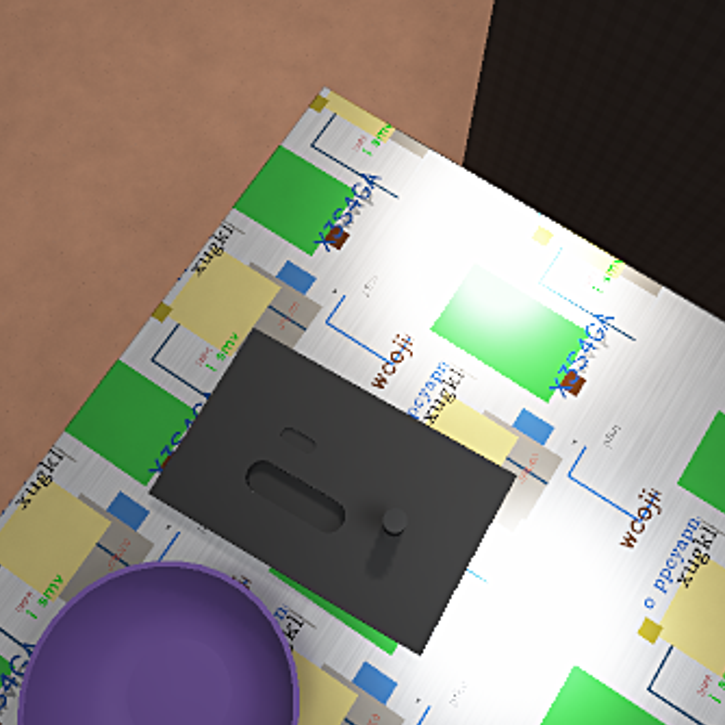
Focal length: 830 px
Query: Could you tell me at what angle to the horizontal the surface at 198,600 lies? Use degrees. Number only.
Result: 48
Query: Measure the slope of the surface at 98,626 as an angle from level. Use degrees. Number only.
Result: 52
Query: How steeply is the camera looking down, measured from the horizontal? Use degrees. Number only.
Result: 76
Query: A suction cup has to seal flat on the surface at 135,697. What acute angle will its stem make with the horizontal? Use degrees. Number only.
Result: 89
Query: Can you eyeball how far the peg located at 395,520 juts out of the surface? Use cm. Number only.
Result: 4.7
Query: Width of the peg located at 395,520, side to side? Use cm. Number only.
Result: 1.2
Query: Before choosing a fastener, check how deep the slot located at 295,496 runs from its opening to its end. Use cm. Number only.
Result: 1.2
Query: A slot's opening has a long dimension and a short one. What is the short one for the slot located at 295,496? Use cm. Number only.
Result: 1.9
